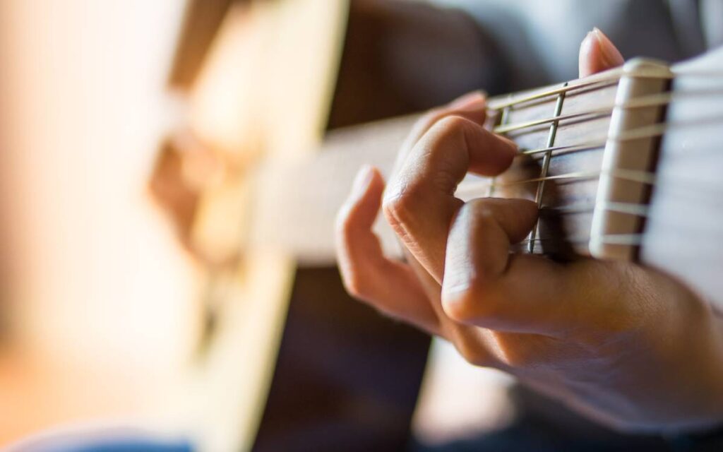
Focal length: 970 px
[request] Would you mind estimating how wide the guitar neck at pixel [534, 174] is? Use meters.
[reply] about 0.042 meters
[request] wondering how long the fret wire at pixel [546, 164] is
Use meters.
[reply] about 0.047 meters
[request] Tell me the distance from the viewpoint to the fret wire at pixel [546, 164]. Use meters.
[reply] about 0.264 meters
[request] Depth reading at the guitar neck at pixel [534, 174]? Use meters.
[reply] about 0.268 meters
